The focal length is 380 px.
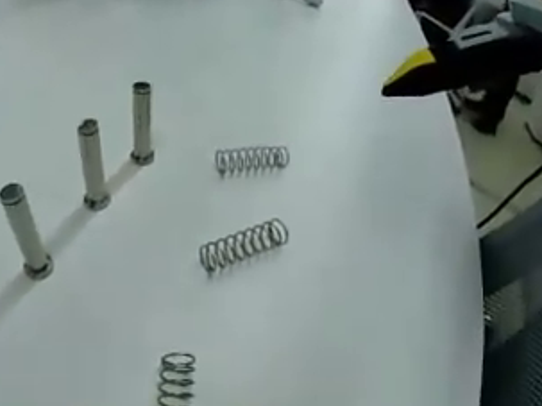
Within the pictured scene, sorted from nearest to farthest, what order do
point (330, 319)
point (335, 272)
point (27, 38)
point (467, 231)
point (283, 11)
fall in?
point (330, 319) < point (335, 272) < point (467, 231) < point (27, 38) < point (283, 11)

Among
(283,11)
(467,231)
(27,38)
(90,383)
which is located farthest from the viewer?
(283,11)

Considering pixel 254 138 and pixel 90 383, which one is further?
pixel 254 138

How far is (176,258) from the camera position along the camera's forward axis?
0.664ft

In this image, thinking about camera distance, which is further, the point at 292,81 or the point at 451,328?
the point at 292,81

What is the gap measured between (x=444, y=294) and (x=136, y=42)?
16.24 inches

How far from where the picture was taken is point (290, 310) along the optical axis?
7.76 inches

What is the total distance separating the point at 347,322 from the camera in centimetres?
20.1

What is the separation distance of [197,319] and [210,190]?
0.310 feet

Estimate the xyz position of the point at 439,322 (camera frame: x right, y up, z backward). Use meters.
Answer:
(0.111, -0.070, -0.217)

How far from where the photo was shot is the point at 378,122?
376mm

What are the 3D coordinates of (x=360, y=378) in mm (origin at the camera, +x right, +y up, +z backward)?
(51, -87, -178)

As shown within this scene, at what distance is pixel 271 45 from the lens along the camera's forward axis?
1.529 ft

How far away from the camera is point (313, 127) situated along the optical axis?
1.096ft

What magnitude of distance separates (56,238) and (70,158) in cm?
7.6

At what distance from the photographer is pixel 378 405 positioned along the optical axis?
0.170 meters

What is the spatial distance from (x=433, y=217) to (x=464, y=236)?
32 millimetres

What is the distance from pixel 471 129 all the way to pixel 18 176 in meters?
2.919

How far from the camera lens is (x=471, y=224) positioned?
0.299 metres

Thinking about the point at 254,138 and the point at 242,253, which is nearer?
the point at 242,253

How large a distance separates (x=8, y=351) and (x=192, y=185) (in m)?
0.154

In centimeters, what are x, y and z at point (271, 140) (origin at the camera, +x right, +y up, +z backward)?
(0.1, 5.0, -30.4)

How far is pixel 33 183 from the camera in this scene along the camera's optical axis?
0.711 feet
